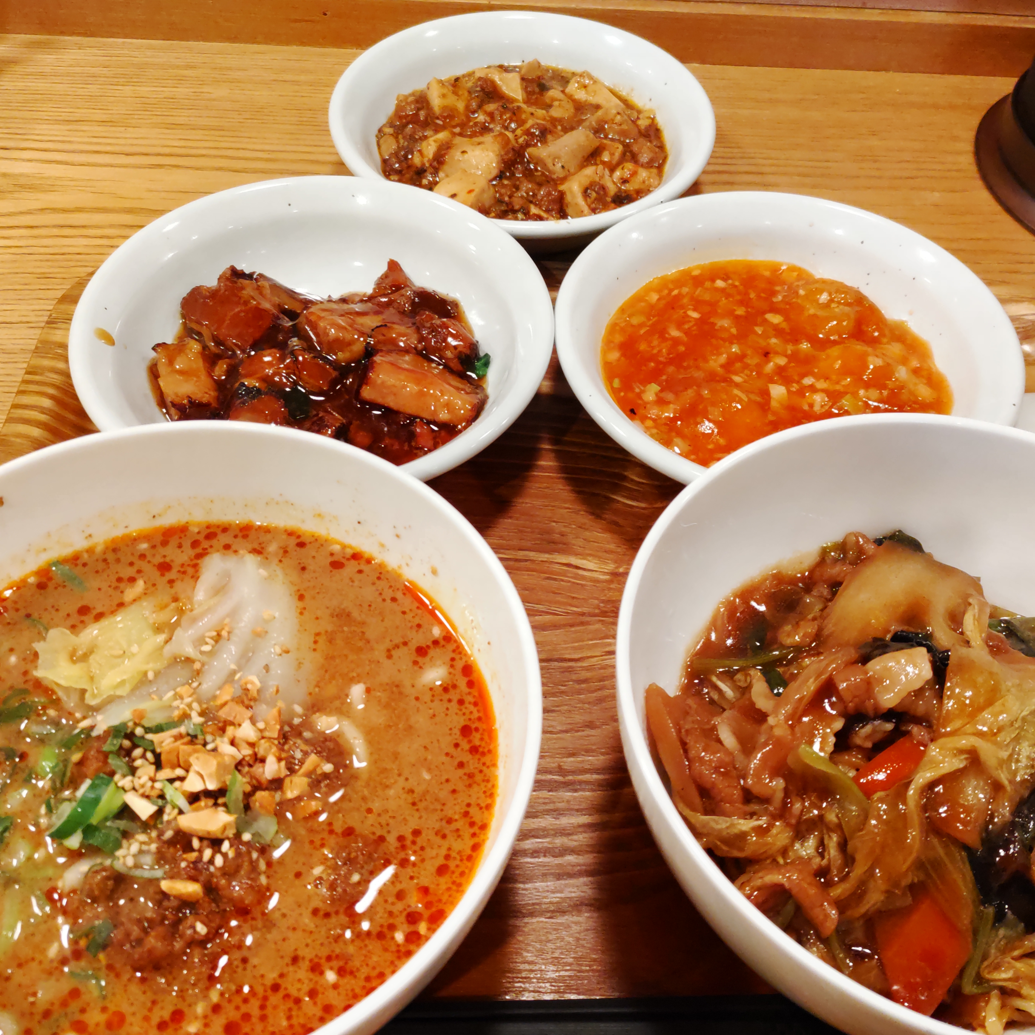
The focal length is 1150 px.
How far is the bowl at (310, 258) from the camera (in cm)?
39.4
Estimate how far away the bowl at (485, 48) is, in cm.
48.0
